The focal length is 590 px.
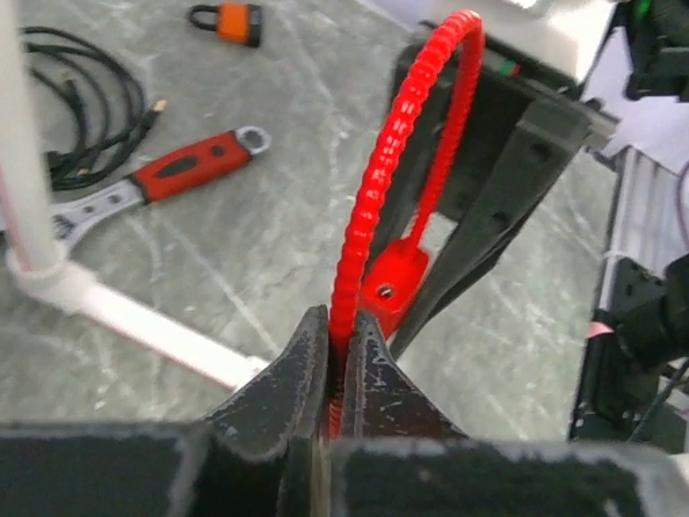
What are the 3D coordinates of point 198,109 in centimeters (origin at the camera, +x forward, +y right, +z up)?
(54.6, -13.4, 13.8)

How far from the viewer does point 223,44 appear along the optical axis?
1.940 feet

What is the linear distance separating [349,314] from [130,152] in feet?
1.423

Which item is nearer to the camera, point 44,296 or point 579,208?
point 44,296

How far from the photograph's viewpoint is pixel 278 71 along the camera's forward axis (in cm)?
60.1

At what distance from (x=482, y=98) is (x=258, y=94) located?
1.338 ft

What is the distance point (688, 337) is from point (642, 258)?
0.186 meters

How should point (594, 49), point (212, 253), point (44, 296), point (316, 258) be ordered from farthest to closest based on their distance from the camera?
point (316, 258) > point (212, 253) > point (44, 296) > point (594, 49)

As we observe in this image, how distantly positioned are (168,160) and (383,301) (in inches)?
13.01

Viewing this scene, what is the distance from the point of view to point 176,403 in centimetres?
42.8

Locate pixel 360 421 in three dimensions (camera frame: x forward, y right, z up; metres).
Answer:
(0.080, 0.002, -0.022)

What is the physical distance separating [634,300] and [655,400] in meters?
0.110

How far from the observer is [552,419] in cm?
53.4

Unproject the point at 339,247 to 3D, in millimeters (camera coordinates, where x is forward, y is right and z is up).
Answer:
(534, -4, 10)

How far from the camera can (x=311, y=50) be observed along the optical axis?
0.631 metres

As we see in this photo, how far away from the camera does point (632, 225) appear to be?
692 millimetres

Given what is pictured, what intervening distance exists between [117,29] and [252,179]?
195 millimetres

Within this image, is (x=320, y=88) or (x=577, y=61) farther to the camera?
(x=320, y=88)

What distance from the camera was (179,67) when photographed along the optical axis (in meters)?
0.560

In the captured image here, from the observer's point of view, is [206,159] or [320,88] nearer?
[206,159]

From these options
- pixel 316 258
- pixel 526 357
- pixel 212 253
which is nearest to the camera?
pixel 212 253

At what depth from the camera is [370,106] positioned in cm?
62.5

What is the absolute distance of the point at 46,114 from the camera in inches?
19.31
